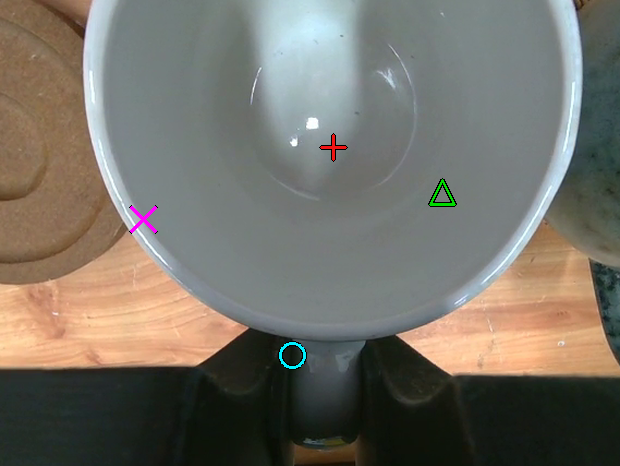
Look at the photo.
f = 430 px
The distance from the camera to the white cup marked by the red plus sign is 13.4 centimetres.
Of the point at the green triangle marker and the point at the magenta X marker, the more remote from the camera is the point at the green triangle marker.
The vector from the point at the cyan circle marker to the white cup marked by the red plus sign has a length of 6.7 centimetres.
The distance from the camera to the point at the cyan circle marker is 9.8 centimetres.
